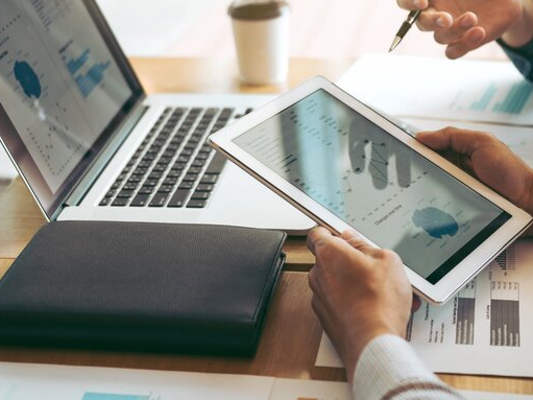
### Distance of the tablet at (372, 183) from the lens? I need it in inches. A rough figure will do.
Looks like 44 in.

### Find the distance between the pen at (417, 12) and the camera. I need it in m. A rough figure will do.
The pen at (417, 12) sits about 1.29 m away.

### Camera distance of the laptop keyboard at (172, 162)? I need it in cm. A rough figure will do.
About 125 cm from the camera.

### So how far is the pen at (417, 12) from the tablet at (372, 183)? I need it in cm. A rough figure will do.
approx 25 cm

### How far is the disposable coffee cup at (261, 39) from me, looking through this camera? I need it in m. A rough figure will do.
Its depth is about 1.43 m.

